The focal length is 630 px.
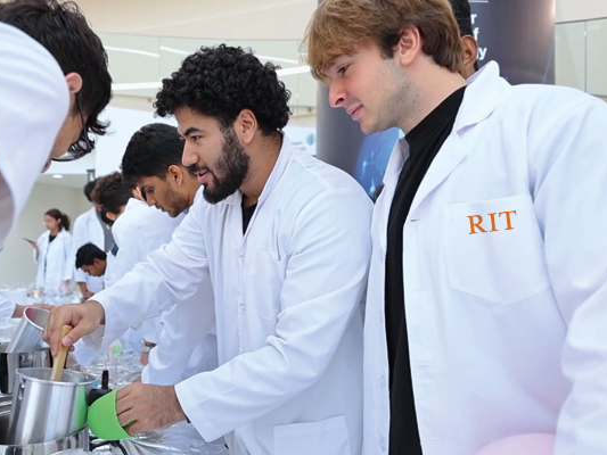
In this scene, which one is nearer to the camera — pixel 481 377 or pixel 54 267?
pixel 481 377

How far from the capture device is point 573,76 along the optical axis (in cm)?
456

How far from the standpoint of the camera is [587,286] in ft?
2.38

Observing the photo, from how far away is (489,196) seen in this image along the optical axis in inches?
35.6

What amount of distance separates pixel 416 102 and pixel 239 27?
9.06m

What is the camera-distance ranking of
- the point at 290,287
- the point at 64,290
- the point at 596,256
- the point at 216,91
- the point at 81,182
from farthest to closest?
1. the point at 81,182
2. the point at 64,290
3. the point at 216,91
4. the point at 290,287
5. the point at 596,256

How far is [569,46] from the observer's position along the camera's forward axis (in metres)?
4.58

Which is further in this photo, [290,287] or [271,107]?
[271,107]

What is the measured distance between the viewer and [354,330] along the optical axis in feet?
4.35

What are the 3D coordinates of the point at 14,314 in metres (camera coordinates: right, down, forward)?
(-1.19, 0.36, 2.61)

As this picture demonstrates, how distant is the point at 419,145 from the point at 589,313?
0.51 meters

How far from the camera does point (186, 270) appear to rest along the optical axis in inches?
65.7

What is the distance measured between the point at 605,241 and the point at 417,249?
12.7 inches

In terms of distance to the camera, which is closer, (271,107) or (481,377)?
(481,377)

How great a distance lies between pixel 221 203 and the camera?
5.20 ft

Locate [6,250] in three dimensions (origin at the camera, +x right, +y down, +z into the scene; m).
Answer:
(-5.33, 0.42, 11.42)

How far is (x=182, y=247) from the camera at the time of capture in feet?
5.52

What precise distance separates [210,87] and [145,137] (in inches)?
36.8

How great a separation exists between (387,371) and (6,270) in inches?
462

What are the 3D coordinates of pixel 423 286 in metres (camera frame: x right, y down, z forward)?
(0.18, 0.09, 0.97)

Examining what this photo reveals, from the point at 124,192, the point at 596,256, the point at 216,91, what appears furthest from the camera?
the point at 124,192

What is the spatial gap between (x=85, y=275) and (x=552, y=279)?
5.44 meters

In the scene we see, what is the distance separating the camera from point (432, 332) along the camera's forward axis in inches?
37.1
